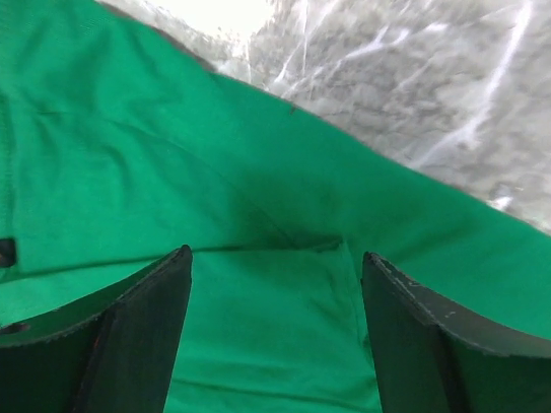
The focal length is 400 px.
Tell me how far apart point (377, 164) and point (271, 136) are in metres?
0.050

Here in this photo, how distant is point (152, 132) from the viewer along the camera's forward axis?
0.577ft

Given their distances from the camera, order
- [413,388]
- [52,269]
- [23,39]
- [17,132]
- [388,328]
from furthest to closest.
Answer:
[52,269]
[17,132]
[23,39]
[388,328]
[413,388]

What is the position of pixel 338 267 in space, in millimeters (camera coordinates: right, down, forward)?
(31, 30, 193)

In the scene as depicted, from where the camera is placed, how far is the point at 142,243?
19.5 centimetres

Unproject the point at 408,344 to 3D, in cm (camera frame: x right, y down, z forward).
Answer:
(3.1, 3.2, 8.9)

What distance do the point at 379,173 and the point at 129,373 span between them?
13.0cm

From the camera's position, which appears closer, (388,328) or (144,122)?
(388,328)

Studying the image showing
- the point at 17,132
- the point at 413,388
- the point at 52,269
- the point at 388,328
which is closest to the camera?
the point at 413,388

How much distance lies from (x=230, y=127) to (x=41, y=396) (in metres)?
0.129

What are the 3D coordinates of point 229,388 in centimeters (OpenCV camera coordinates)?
(-2.5, 10.1, 22.0)

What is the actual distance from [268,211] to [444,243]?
0.087 metres

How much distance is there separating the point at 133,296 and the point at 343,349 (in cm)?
14.4

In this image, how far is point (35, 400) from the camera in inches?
2.45

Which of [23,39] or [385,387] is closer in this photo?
[385,387]

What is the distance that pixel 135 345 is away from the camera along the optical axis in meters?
0.099

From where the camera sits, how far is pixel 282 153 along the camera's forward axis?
17.8 centimetres

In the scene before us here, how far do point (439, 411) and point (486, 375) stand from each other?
0.073 ft

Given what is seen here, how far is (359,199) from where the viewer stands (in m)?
0.184

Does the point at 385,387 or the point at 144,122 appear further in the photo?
the point at 144,122

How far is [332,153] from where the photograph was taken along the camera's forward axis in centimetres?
17.7

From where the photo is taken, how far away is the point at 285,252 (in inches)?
7.48

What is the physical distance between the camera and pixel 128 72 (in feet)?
0.529
